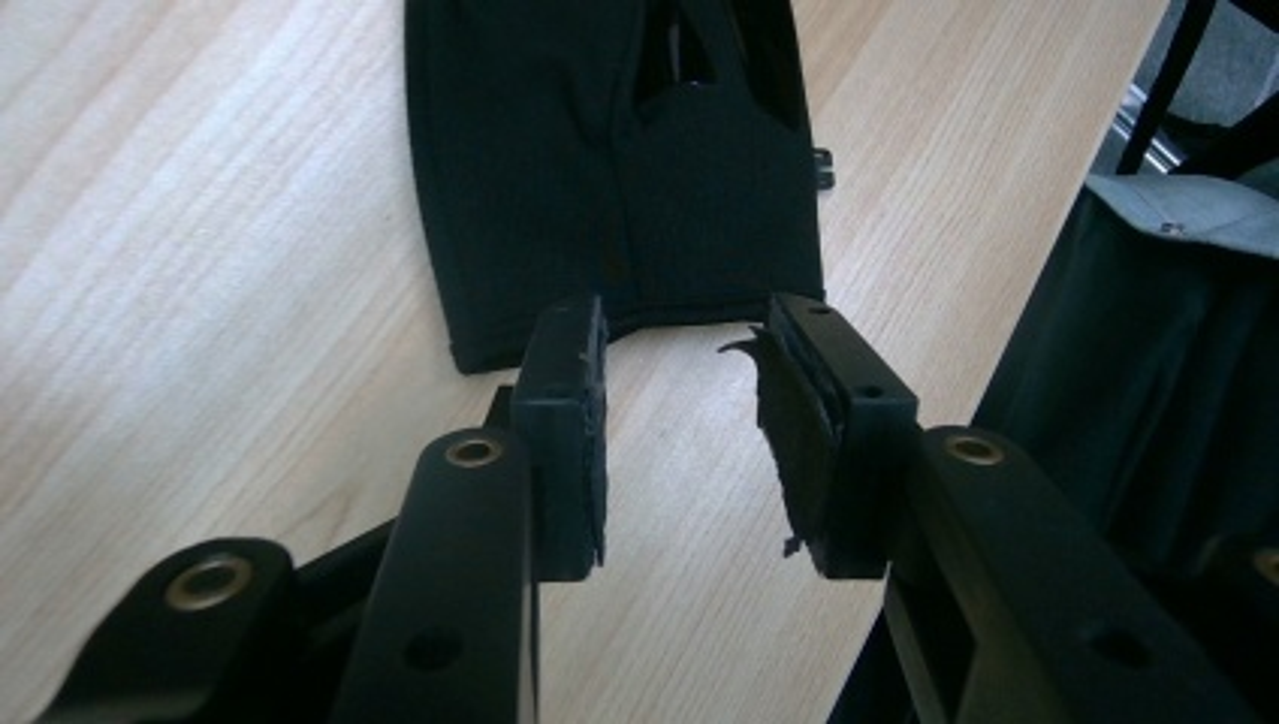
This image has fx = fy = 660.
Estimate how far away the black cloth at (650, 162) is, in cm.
15.8
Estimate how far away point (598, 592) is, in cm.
15.1
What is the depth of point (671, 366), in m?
0.16
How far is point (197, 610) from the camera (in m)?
0.05
